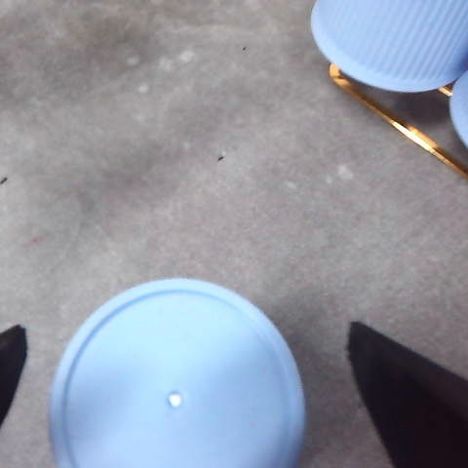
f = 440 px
[request] depth from camera for the blue cup at [409, 46]
[reply] 7.6 inches.
[request] For the next grasp on the blue cup at [409, 46], shift left or shift right?
[reply] Right.
